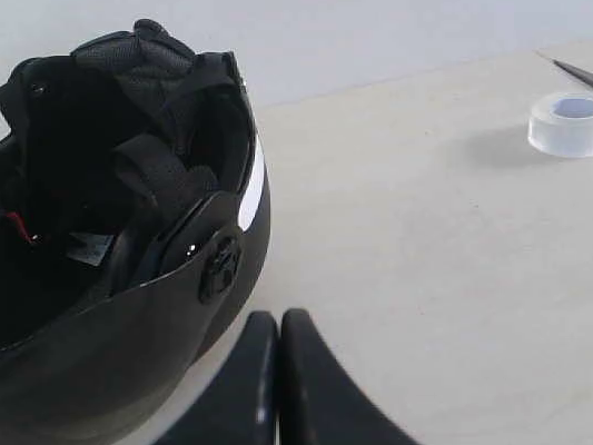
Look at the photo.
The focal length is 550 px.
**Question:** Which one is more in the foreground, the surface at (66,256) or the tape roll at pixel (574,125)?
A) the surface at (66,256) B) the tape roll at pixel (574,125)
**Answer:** A) the surface at (66,256)

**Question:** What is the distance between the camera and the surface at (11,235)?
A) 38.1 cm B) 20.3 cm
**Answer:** A) 38.1 cm

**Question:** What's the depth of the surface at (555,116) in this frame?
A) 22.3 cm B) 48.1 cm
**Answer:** B) 48.1 cm

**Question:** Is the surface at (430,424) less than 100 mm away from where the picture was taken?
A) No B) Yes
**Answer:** A) No

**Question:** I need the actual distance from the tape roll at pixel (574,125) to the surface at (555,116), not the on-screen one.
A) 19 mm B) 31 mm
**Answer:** A) 19 mm

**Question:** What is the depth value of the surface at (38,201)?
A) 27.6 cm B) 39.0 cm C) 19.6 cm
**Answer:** B) 39.0 cm

